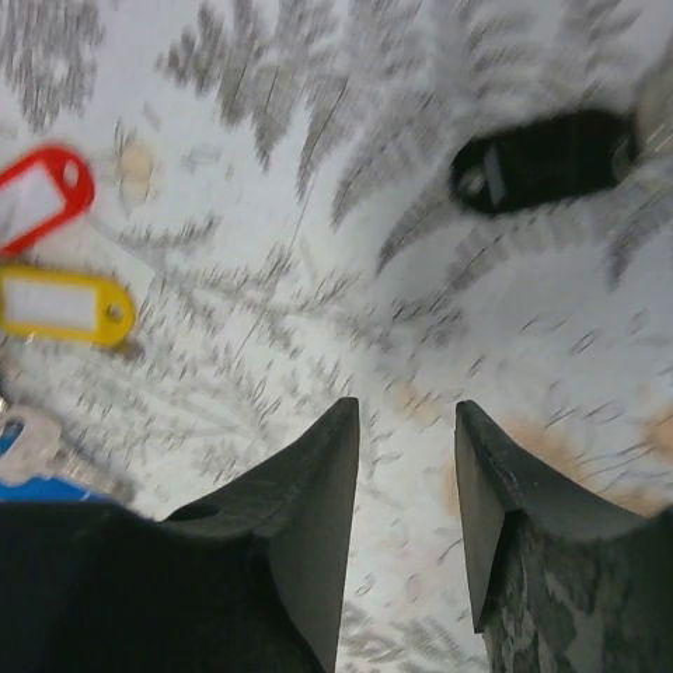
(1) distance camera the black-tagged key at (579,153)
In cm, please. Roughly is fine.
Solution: 14 centimeters from the camera.
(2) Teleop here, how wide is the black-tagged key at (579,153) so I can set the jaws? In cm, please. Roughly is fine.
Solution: Approximately 2 centimeters.
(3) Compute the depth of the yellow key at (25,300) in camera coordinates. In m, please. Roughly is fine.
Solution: Roughly 0.18 meters.
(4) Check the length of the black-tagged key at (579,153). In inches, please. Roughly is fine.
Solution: Around 2 inches, longest side.
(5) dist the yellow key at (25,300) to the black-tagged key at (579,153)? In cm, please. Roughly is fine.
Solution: Around 18 centimeters, point to point.
